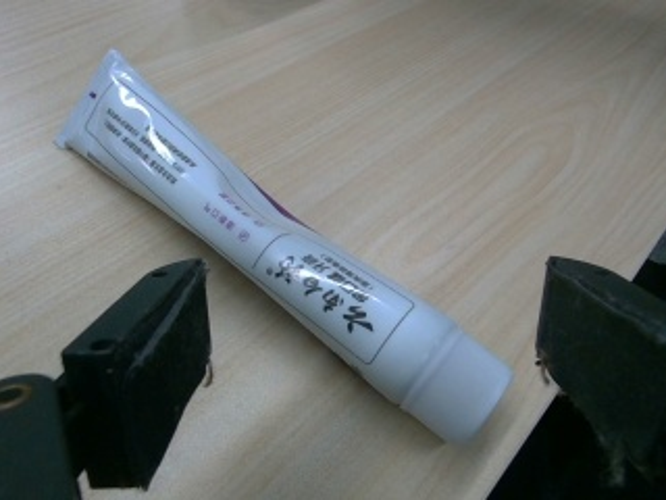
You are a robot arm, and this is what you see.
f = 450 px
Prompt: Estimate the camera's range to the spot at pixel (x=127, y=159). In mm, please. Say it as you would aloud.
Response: One hundred sixty-seven millimetres

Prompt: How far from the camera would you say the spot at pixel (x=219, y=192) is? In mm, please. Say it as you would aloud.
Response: One hundred forty-seven millimetres

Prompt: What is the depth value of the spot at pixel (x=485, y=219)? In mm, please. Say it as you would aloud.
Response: One hundred eighty-five millimetres

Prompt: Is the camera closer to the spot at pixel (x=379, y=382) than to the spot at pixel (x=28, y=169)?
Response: Yep

